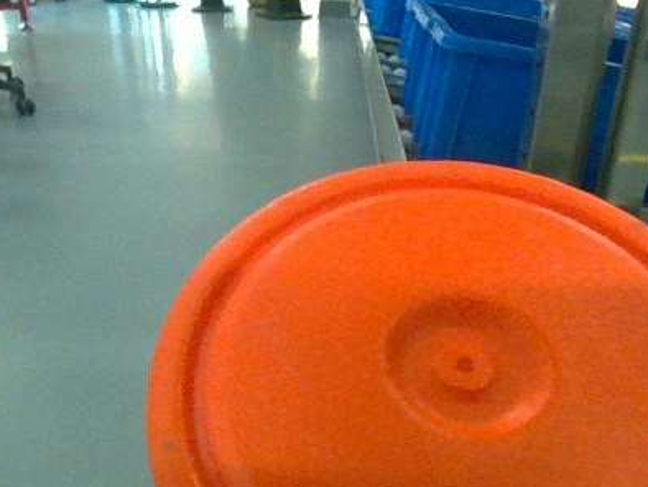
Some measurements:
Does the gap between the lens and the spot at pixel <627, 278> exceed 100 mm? no
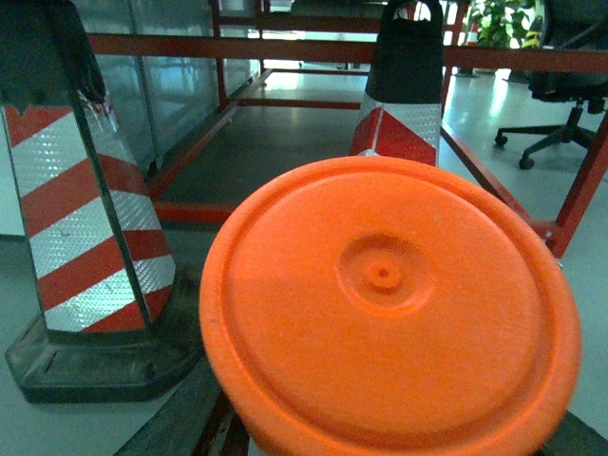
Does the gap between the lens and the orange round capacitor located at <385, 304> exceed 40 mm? yes
